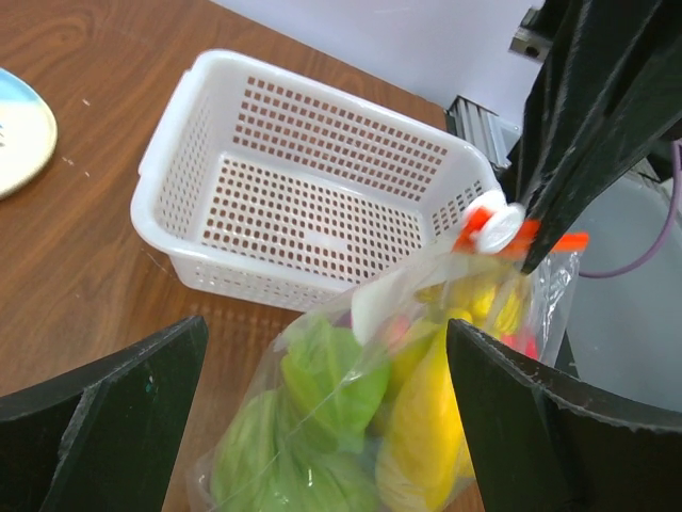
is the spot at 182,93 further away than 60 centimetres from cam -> Nope.
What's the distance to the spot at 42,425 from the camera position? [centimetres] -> 6.7 centimetres.
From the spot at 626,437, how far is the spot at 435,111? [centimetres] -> 78.9 centimetres.
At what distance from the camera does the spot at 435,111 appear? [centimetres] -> 77.3 centimetres.
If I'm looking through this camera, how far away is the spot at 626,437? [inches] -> 2.1 inches.
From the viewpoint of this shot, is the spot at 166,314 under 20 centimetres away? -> Nope.
